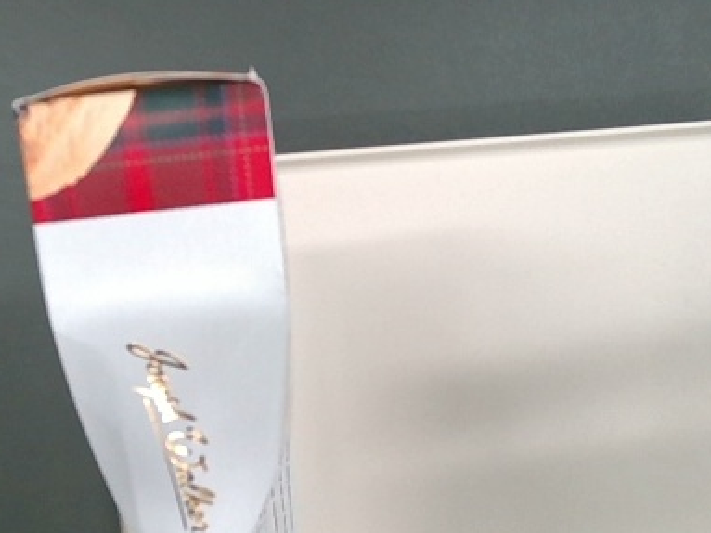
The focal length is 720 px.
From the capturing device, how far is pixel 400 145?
38.5 cm

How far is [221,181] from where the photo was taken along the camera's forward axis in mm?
110

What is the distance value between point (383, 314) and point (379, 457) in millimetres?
78

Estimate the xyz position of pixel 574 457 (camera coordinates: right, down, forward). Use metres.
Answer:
(0.122, 0.108, 0.412)

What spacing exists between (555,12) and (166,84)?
1.127 feet

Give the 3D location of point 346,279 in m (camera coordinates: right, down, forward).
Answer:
(-0.005, 0.007, 0.381)

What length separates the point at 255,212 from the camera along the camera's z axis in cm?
11.1

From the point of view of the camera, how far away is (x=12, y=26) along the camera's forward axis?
1.148 ft

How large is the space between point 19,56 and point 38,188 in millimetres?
289

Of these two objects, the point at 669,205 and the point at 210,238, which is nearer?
the point at 210,238

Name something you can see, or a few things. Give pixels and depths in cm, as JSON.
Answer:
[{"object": "pale cream tray", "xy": [541, 370], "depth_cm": 40.7}, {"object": "red cookie box", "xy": [168, 351], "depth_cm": 10.7}]

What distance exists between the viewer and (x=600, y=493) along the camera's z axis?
16.36 inches

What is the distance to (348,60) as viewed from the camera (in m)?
0.385

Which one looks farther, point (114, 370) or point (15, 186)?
point (15, 186)

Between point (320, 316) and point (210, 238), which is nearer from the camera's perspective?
point (210, 238)

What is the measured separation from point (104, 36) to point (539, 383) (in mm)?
293

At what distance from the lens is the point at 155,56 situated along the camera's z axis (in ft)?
1.201

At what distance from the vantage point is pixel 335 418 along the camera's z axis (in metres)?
0.382
